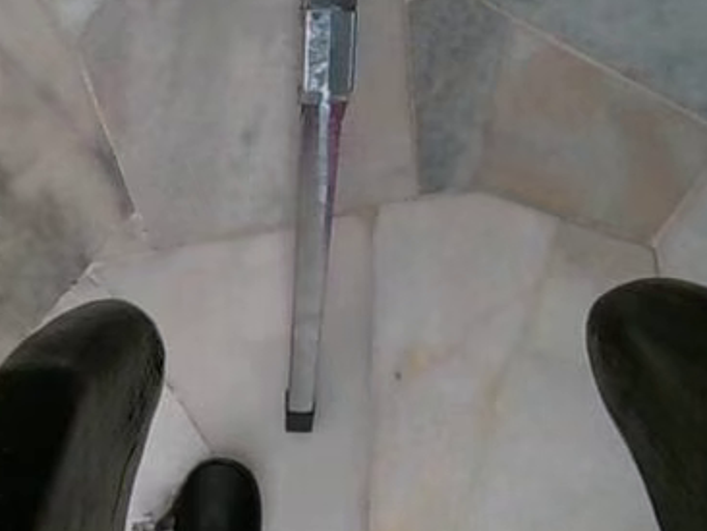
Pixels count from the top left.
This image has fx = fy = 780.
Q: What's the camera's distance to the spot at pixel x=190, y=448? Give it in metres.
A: 0.63 metres from the camera.
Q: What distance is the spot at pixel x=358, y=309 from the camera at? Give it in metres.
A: The spot at pixel x=358, y=309 sits about 0.65 metres away.
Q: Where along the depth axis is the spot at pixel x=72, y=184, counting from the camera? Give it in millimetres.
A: Close to 637 millimetres.
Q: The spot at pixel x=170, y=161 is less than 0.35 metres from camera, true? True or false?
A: False
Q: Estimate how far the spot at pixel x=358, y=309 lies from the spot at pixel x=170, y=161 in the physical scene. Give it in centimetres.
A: About 20 centimetres.
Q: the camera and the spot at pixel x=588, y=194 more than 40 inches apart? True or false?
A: False
